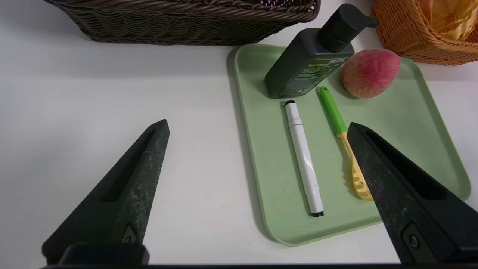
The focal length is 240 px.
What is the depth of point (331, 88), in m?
0.383
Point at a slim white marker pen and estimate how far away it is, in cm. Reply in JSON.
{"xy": [296, 127], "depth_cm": 31.7}
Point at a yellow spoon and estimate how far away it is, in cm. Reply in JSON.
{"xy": [326, 93], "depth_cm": 35.9}
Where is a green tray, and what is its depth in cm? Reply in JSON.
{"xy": [399, 113], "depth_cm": 41.5}
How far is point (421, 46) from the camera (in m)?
0.407
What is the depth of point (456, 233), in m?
0.064
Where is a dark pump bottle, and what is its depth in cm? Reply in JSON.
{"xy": [319, 49], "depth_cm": 24.8}
